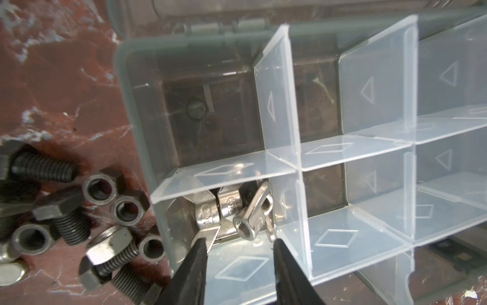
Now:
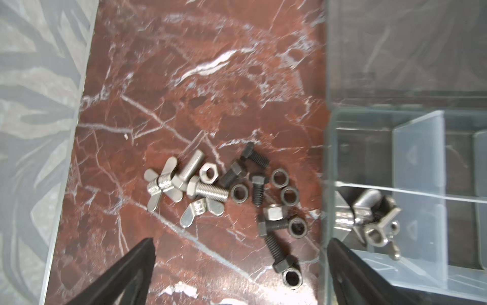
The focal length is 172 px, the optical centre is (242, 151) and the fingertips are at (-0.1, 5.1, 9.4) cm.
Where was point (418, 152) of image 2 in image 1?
[274, 100]
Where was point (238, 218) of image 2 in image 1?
[62, 267]
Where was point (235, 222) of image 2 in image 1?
[58, 275]
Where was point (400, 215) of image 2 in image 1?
[267, 192]
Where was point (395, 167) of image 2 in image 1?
[262, 123]
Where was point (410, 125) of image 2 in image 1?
[264, 58]
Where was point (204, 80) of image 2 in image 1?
out of view
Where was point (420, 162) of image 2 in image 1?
[277, 115]
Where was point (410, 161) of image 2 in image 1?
[270, 114]
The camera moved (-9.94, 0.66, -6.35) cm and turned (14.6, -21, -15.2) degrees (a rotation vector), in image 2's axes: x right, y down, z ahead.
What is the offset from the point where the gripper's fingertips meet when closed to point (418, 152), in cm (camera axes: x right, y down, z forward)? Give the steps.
In image 1: (274, 100)
Lens distortion: small
Without the rotation = (274, 100) rotated by (-14.6, 21, 15.2) degrees = (353, 161)
Shift in x = 353 − 418 = -65 px
Pixels from centre = 353 − 242 = 111 px
Depth = (focal length × move right − pixels from centre × move ahead) / shift = (172 × (-9.94) − 111 × (-6.35)) / (-65) = (-1709.68 − (-704.85)) / (-65) = -1004.83 / (-65) = 15.5 cm
Right of the camera = (x − centre x) × depth / focal length = (418 − 242) × 15.5 / 172 = 15.9 cm
Down from the camera = (y − centre y) × depth / focal length = (152 − 151) × 15.5 / 172 = 0.1 cm
From the fingertips = (right, down, depth) − fingertips = (15.9, 0.1, 15.5) − (-0.1, 5.1, 9.4) = (16.0, -5.0, 6.1) cm
Would the fingertips close on that exact spot? no
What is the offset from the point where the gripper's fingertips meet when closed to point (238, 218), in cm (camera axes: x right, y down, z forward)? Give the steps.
In image 1: (62, 267)
Lens distortion: small
Without the rotation = (62, 267) rotated by (-14.6, 21, 15.2) degrees = (121, 254)
Shift in x = 121 − 238 = -117 px
Pixels from centre = 121 − 242 = -121 px
Depth = (focal length × move right − pixels from centre × move ahead) / shift = (172 × (-9.94) − (-121) × (-6.35)) / (-117) = (-1709.68 − 768.35) / (-117) = -2478.03 / (-117) = 21.2 cm
Right of the camera ≈ -0.5 cm
Down from the camera ≈ 7.7 cm
From the fingertips = (right, down, depth) − fingertips = (-0.5, 7.7, 21.2) − (-0.1, 5.1, 9.4) = (-0.4, 2.6, 11.8) cm
Would the fingertips close on that exact spot? no
